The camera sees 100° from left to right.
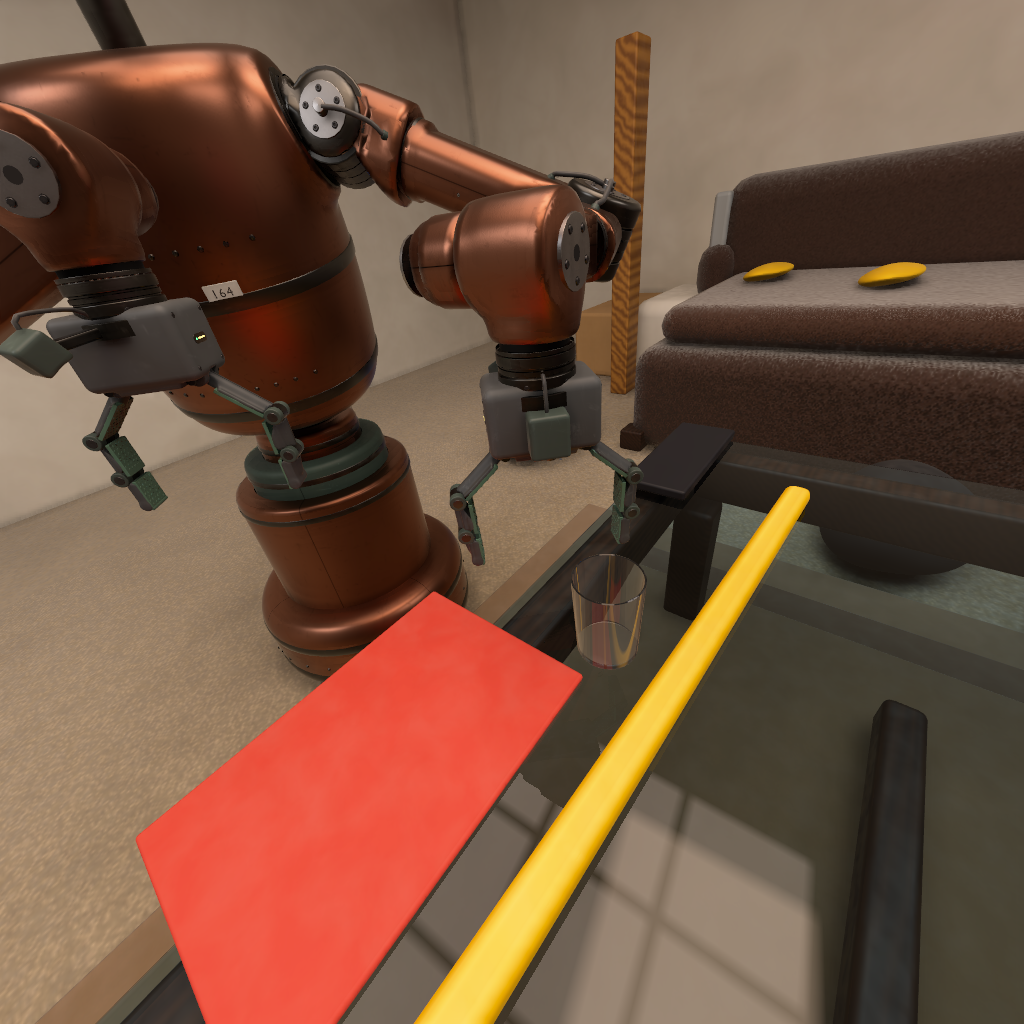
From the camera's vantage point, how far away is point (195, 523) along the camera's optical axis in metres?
1.781

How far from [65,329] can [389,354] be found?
3.160m

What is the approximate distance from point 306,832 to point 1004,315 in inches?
71.36

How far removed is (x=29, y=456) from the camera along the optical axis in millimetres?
1959

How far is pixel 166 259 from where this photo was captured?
0.540 meters

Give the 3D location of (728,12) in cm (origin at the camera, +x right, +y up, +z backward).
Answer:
(110.2, 254.4, -217.2)

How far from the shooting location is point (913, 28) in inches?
73.28

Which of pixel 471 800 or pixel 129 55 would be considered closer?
pixel 471 800

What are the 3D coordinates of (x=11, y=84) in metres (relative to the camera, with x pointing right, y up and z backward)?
(-0.520, 0.445, -0.444)

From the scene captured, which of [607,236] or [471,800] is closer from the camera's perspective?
[471,800]

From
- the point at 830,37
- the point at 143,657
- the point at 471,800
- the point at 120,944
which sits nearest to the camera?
the point at 471,800

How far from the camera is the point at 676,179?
2.645m

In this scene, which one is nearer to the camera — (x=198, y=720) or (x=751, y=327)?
(x=198, y=720)

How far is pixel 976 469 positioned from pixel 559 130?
3.170 m

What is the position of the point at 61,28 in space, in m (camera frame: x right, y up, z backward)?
(-1.805, 1.938, -1.710)

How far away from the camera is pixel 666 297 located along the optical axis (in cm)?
239.0

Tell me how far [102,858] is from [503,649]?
92.7 cm

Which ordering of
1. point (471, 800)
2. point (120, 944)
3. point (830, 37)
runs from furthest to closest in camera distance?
point (830, 37) → point (120, 944) → point (471, 800)

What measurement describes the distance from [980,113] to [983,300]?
5.064 ft

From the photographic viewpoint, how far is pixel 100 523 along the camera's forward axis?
1877 millimetres

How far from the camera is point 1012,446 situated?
45.41 inches

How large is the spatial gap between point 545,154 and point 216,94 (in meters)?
3.341

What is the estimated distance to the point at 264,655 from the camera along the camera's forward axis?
114.2cm
